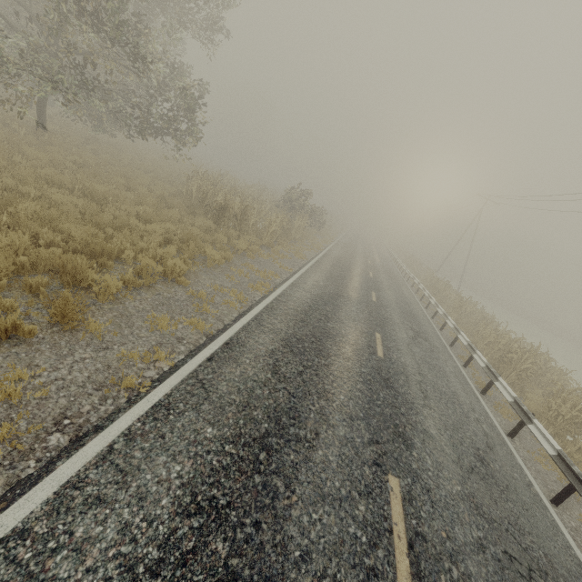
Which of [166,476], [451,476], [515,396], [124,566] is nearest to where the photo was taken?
[124,566]

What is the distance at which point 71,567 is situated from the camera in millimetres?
2266

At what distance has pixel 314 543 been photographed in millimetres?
3127

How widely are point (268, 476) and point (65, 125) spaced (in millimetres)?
24172

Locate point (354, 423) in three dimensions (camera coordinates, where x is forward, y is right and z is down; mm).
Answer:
(5188, 1127, 2359)

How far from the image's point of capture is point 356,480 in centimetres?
410

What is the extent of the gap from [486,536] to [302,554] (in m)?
3.13

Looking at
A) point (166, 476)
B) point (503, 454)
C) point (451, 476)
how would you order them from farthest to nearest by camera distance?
point (503, 454) → point (451, 476) → point (166, 476)

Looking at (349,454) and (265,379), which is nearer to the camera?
(349,454)

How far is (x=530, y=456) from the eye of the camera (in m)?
7.63

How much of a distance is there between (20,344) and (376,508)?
530 cm

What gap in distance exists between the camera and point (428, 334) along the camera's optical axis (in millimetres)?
13117

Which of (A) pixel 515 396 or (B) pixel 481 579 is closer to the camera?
(B) pixel 481 579

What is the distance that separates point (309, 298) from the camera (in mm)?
10250

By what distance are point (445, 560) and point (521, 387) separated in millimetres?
11535

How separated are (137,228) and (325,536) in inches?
361

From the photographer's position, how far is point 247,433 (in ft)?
13.3

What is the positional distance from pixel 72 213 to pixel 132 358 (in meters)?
5.84

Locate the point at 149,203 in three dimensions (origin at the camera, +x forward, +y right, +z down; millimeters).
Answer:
(11836, -5752, -3569)

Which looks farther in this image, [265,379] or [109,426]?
[265,379]

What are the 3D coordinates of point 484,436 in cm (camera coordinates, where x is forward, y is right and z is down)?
(702, 466, 350)

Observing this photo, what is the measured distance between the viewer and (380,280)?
19.7 meters
